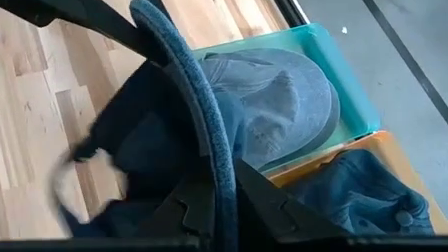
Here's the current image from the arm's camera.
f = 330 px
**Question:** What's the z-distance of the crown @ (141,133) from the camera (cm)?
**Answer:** Approximately 15.8 cm

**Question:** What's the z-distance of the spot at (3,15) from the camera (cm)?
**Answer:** Approximately 45.1 cm

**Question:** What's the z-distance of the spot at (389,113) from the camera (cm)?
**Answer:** Approximately 168.7 cm

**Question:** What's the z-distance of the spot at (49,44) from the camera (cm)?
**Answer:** Approximately 45.5 cm

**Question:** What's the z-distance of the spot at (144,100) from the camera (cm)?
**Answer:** Approximately 15.5 cm

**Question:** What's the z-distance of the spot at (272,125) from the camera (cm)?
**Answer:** Approximately 40.4 cm

